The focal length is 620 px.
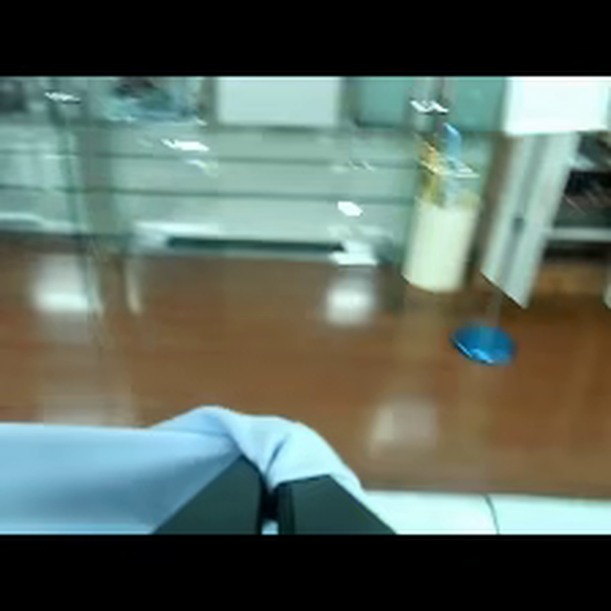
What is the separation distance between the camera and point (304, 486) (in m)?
0.16

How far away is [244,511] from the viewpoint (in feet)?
0.46

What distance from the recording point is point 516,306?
134.8cm

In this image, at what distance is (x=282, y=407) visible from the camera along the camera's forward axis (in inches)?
42.55

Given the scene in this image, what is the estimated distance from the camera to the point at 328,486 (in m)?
0.16

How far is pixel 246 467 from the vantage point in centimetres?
17.0

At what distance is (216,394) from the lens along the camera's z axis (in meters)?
1.11

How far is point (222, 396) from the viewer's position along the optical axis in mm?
1102

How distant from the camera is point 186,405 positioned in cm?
108.2
